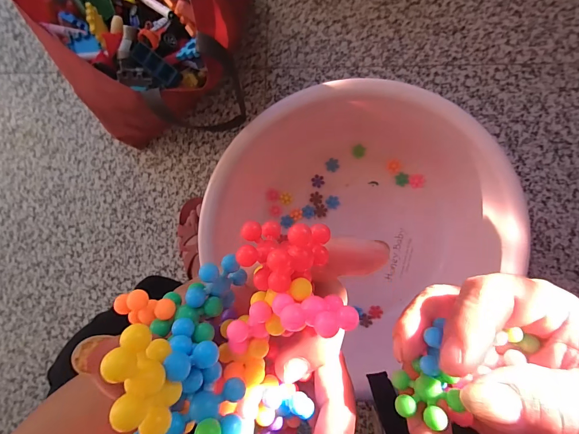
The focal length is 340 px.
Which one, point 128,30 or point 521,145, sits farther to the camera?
point 521,145

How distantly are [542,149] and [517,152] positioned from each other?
1.82 inches

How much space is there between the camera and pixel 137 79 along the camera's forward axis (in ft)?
1.559

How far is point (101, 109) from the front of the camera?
22.57 inches

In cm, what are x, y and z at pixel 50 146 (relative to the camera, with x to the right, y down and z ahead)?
(-54.0, -16.0, 75.7)

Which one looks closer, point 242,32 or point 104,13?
point 104,13

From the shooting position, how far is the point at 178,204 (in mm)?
726

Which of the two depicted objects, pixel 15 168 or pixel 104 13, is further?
pixel 15 168

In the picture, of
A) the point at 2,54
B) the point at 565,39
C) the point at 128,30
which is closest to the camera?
the point at 128,30

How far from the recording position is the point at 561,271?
636mm

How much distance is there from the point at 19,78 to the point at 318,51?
26.20 inches

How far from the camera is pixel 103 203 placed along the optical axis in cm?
75.2

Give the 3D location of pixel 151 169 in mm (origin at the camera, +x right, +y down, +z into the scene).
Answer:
(-299, -103, 728)

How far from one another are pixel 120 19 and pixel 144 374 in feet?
1.866

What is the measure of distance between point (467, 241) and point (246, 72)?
1.767 feet

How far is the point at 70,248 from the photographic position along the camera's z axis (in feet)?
2.558

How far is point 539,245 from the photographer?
63.6 centimetres

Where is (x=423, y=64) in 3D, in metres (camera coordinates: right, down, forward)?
(0.253, -0.288, 0.632)

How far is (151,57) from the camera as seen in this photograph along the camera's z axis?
462mm

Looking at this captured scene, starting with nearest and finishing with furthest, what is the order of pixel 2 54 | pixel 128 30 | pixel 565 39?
pixel 128 30
pixel 565 39
pixel 2 54

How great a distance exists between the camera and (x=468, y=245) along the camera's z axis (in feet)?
2.017

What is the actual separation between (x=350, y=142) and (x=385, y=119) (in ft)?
0.250
